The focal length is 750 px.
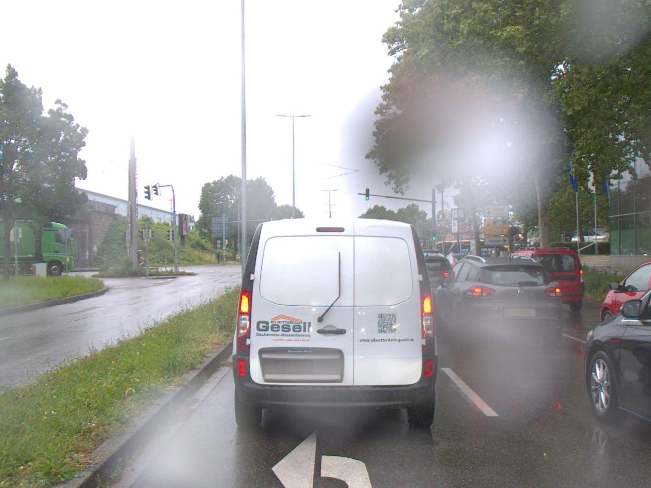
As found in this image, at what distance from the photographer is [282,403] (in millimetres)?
5882

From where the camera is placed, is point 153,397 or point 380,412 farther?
point 153,397

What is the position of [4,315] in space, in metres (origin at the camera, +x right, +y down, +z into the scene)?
(-9.26, 1.97, 21.90)

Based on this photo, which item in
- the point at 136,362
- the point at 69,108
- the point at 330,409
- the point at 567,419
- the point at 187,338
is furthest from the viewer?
the point at 69,108

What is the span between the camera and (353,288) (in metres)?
5.99

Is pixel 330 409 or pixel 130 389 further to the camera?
pixel 130 389

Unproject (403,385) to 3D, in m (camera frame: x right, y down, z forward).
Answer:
(0.63, 1.09, 6.00)

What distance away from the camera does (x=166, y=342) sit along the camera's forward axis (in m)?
9.46

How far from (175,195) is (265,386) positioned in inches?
1978

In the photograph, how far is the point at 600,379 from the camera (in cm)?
705

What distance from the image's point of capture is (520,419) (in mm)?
11729

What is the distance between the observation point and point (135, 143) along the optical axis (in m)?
53.0

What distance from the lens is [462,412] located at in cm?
589

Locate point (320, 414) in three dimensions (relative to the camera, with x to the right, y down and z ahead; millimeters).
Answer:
(-40, 1277, 5863)

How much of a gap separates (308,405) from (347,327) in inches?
26.1

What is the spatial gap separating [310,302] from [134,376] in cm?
296

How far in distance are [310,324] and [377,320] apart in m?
0.54

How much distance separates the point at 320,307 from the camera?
19.7ft

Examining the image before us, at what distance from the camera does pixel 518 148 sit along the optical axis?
3317cm

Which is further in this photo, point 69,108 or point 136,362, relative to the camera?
point 69,108

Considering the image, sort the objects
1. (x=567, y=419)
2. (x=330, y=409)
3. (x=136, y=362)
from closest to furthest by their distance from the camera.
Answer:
(x=330, y=409), (x=136, y=362), (x=567, y=419)

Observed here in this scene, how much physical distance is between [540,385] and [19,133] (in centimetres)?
2623

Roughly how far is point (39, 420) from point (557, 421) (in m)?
8.53
